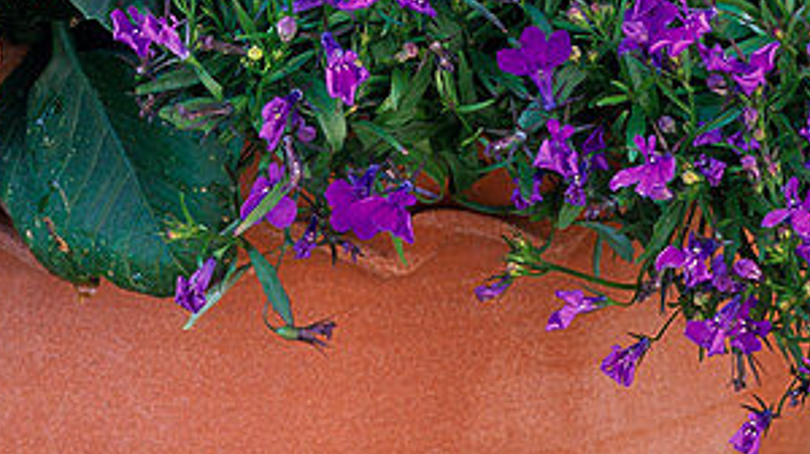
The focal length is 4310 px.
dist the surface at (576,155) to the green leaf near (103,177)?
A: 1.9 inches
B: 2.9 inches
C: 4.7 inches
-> C
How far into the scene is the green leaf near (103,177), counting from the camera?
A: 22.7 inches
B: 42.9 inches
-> B
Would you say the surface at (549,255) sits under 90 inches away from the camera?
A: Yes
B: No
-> A
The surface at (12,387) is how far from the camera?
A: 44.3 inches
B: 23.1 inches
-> A
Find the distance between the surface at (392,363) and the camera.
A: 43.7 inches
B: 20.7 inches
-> A
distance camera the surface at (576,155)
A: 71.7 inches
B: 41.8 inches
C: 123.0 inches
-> B
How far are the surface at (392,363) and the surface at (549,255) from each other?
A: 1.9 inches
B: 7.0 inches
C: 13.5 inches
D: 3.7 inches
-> A
